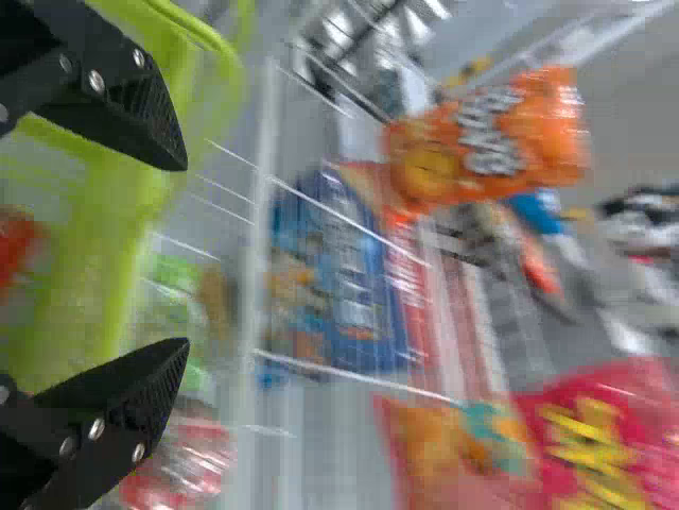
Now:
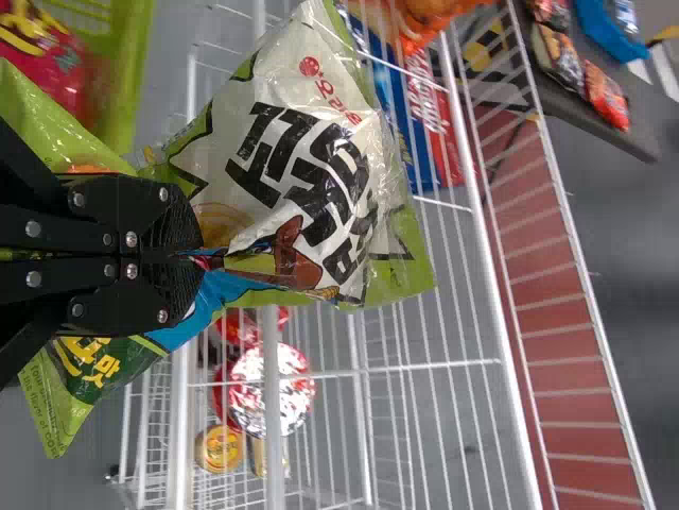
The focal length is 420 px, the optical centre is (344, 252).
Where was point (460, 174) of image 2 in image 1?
[433, 353]
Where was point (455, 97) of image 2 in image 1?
[432, 273]
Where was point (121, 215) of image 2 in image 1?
moved
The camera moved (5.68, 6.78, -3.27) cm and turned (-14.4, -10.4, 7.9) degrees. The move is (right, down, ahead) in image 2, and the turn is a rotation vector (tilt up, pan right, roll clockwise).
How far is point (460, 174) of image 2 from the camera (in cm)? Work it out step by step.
In image 1: (433, 353)
Lens distortion: small
Without the rotation = (433, 353) rotated by (14.4, 10.4, -7.9) degrees = (520, 229)
Shift in x = 520 - 460 = 60 px
Pixels from centre = 520 - 344 = 176 px
Depth = (focal length · move right - pixels from centre · move ahead) / shift = (420 · 5.68 - 176 · (-3.27)) / 60 = (2385.6 - (-575.52)) / 60 = 2961.12 / 60 = 49.4 cm
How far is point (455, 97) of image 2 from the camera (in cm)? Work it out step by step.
In image 1: (432, 273)
Lens distortion: small
Without the rotation = (432, 273) rotated by (14.4, 10.4, -7.9) degrees = (514, 145)
Shift in x = 514 - 455 = 59 px
Pixels from centre = 514 - 344 = 170 px
Depth = (focal length · move right - pixels from centre · move ahead) / shift = (420 · 5.68 - 170 · (-3.27)) / 59 = (2385.6 - (-555.9)) / 59 = 2941.5 / 59 = 49.9 cm
